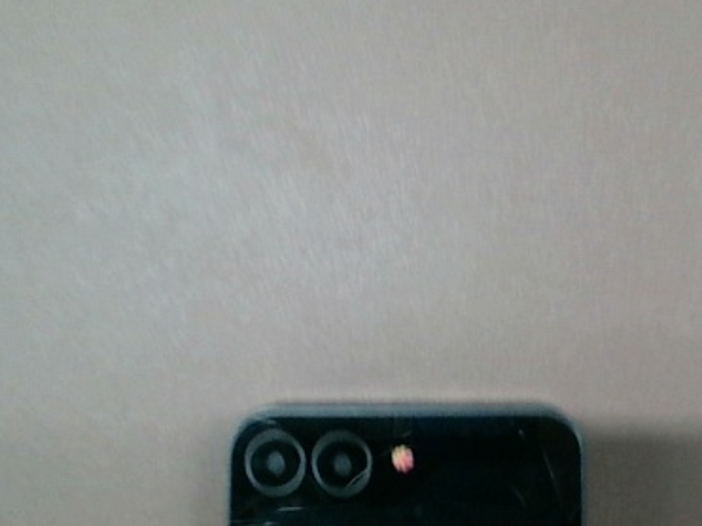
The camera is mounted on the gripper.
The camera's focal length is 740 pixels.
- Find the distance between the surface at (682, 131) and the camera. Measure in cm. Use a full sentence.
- The estimated depth of the surface at (682, 131) from the camera is 15.9 centimetres.
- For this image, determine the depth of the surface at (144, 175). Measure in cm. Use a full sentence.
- Relative to the camera, the surface at (144, 175) sits at a depth of 17.5 centimetres.
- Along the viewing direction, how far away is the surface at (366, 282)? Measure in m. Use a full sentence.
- Seen from the camera, the surface at (366, 282) lies at a depth of 0.166 metres.
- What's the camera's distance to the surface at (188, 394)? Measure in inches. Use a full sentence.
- From where the picture was taken, the surface at (188, 394) is about 6.6 inches away.
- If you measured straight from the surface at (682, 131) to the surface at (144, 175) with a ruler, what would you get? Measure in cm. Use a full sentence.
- The Euclidean distance from the surface at (682, 131) to the surface at (144, 175) measures 12.2 centimetres.
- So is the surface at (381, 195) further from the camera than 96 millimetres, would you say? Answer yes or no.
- yes
